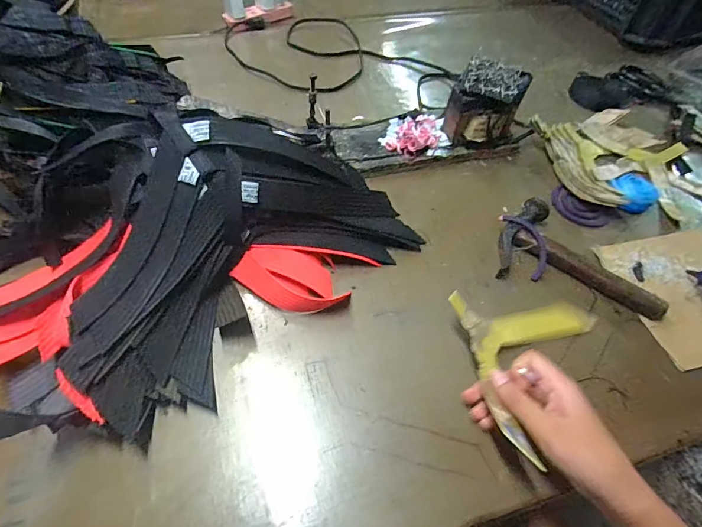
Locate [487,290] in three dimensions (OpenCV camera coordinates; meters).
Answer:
(0.156, 0.031, 0.435)

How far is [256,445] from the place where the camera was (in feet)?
1.095

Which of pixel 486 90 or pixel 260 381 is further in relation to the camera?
pixel 486 90

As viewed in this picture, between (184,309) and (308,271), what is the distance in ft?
0.431

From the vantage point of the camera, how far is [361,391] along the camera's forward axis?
1.192 feet

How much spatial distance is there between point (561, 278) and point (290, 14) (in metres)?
0.772

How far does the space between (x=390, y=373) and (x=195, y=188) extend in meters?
0.263

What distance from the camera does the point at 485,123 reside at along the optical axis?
0.516 metres

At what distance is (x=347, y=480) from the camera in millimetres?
320

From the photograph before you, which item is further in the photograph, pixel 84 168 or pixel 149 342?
pixel 84 168

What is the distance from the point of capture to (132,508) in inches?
11.89

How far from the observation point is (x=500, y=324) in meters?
0.390

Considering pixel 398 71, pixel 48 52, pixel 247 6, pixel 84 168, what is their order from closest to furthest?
pixel 84 168 < pixel 48 52 < pixel 398 71 < pixel 247 6

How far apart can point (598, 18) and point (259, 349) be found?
1.112 meters

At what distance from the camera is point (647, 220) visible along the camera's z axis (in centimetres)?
51.3

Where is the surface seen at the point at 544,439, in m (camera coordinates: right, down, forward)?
(0.149, 0.136, 0.294)

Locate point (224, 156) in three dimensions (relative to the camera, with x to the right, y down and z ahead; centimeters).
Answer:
(-12.5, -10.5, 37.7)

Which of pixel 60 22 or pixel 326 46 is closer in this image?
pixel 60 22

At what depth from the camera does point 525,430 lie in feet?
0.993

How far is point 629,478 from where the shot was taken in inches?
10.88

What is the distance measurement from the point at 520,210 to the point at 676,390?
0.819ft

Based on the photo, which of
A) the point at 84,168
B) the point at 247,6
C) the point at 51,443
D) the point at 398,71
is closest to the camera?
the point at 51,443

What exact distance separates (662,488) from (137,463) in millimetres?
631
